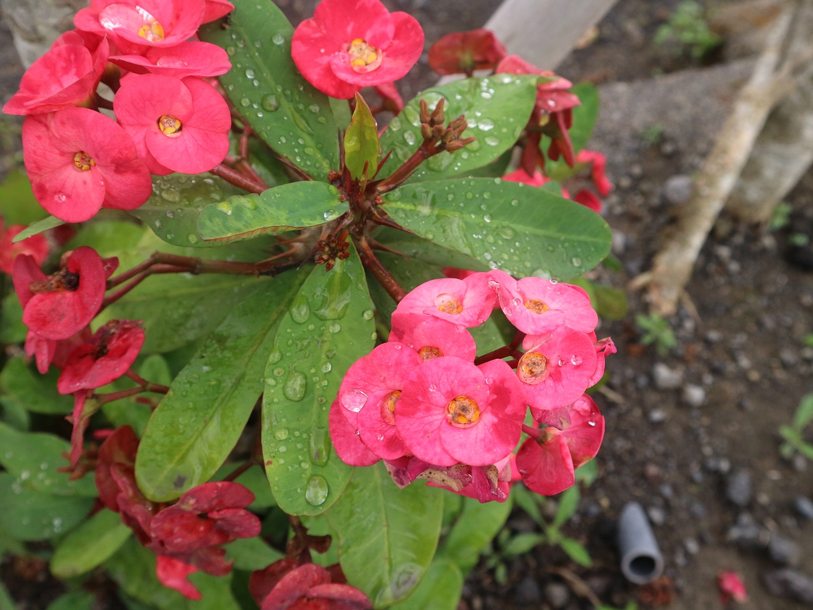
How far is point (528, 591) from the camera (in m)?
0.46
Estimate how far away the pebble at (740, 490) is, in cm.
51.2
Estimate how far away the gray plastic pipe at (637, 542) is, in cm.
46.0
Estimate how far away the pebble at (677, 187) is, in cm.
64.0
